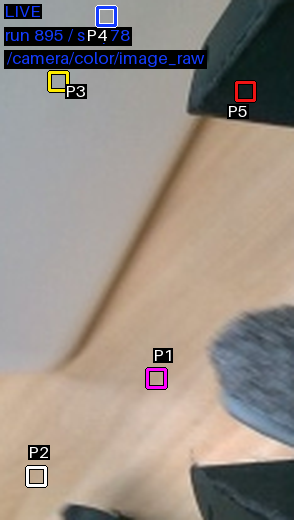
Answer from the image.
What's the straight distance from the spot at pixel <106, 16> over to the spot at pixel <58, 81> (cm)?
About 3.0 centimeters
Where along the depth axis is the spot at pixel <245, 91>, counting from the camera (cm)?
About 9.3 centimeters
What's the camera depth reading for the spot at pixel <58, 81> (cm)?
About 22.1 centimeters
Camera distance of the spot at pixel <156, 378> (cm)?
About 25.9 centimeters
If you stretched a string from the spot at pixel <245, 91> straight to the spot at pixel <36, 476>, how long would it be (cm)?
About 26.9 centimeters
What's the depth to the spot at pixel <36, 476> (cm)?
About 30.2 centimeters
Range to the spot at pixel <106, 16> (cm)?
About 22.2 centimeters
